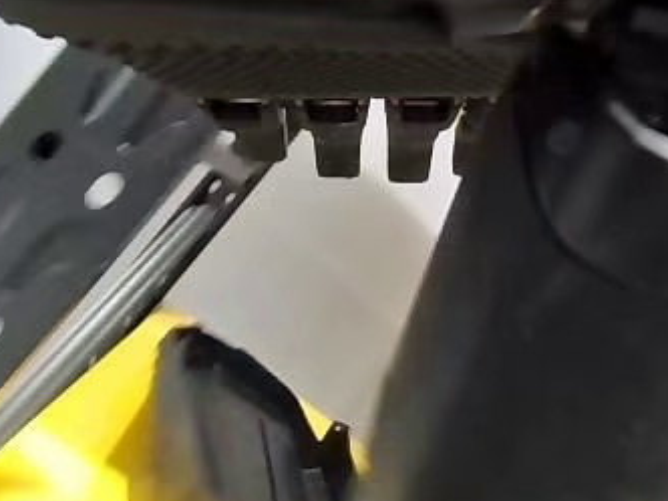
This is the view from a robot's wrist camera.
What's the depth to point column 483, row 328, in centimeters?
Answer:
It's 7.1cm away.
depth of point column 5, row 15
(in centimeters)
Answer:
I'd say 6.3cm.
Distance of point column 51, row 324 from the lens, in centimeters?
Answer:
The depth is 21.8cm.
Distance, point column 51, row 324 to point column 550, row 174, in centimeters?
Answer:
Close to 19.9cm.
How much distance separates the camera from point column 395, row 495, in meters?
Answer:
About 0.088m.
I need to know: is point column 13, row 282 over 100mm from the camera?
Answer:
yes
